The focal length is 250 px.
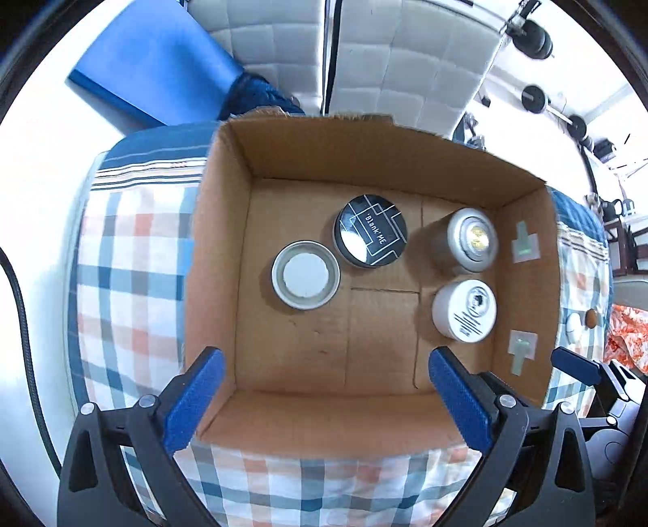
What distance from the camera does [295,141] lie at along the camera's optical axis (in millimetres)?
190

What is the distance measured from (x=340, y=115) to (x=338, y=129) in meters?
0.014

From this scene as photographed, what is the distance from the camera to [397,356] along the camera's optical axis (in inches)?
10.04

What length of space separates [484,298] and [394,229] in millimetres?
124

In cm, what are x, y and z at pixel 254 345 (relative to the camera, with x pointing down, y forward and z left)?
(7.3, 24.5, 7.4)

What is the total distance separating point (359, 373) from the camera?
25.0 centimetres

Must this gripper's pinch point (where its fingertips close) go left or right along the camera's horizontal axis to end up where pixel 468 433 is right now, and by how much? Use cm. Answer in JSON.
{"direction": "right", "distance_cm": 5.1}

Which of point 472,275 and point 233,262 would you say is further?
point 472,275

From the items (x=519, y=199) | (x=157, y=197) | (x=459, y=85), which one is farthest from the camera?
(x=459, y=85)

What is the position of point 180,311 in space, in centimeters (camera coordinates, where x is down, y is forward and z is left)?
(4.1, 24.6, 16.4)

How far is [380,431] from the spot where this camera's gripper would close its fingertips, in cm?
11.5

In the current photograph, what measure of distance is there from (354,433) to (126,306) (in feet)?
0.979

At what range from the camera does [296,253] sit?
9.12 inches

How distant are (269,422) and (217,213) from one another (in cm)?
17.8

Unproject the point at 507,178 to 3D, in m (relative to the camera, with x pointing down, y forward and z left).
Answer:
(-0.101, 0.195, -0.191)

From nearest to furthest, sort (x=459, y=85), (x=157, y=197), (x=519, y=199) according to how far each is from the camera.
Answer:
(x=519, y=199) → (x=157, y=197) → (x=459, y=85)

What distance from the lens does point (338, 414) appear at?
206mm

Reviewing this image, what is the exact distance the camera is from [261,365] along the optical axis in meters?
0.244

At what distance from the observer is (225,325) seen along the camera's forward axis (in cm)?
21.6

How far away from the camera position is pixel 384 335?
0.842 ft

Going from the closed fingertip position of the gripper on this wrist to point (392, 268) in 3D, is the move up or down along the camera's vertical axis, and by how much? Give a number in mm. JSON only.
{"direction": "up", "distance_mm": 42}

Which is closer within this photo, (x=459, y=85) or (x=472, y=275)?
(x=472, y=275)

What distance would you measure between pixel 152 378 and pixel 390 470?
0.323 m

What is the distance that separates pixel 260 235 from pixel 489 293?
254mm

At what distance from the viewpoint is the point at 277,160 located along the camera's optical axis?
0.222m

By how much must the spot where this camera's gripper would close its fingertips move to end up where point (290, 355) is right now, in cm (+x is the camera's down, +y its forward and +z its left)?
(4.8, 11.6, 3.6)

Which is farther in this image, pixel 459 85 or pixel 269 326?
pixel 459 85
